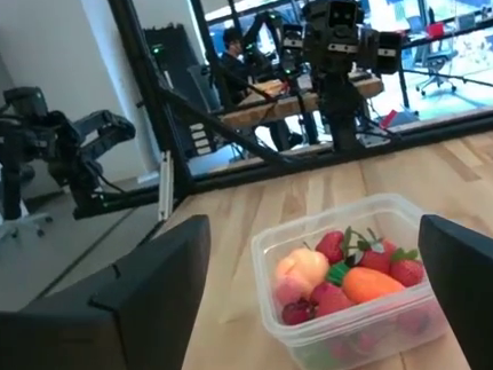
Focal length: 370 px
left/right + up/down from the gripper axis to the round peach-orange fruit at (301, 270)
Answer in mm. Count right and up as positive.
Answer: [-1, -165]
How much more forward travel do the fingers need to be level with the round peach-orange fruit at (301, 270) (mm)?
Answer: 208
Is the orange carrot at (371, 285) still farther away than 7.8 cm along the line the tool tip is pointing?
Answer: Yes.
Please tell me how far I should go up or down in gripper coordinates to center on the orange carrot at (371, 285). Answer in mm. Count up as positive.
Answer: -153
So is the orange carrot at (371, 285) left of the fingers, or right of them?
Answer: right
